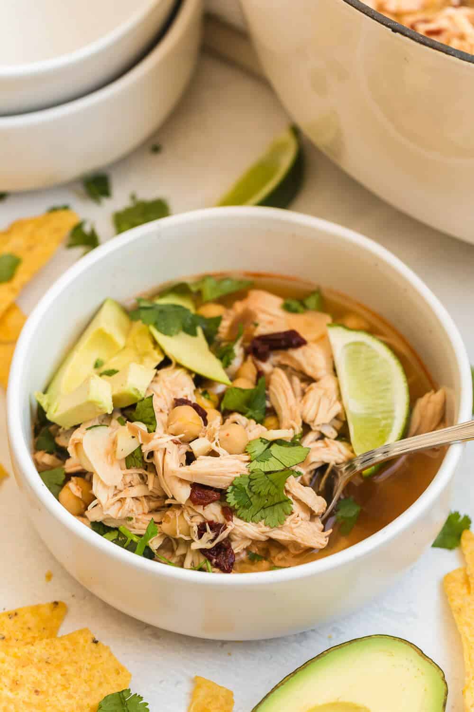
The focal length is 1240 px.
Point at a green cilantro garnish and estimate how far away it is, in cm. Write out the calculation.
Pixel: (260, 497)
Endpoints: (227, 492), (290, 501)
Apparent span = sqrt((290 - 227)^2 + (501 - 492)^2) = 64 px
Physical span ≈ 2.1 cm
Distance from the camera = focal length * physical span / apparent span = 1240 * 2.1 / 64 = 40.7 cm
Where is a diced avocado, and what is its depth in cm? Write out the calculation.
Pixel: (92, 349)
Endpoints: (49, 401), (123, 309)
Apparent span = sqrt((123 - 49)^2 + (401 - 309)^2) = 118 px
Physical span ≈ 4.4 cm
Distance from the camera = focal length * physical span / apparent span = 1240 * 4.4 / 118 = 46.2 cm
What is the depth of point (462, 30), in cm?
46.6
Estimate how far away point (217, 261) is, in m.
0.491
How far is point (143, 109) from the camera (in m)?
0.522
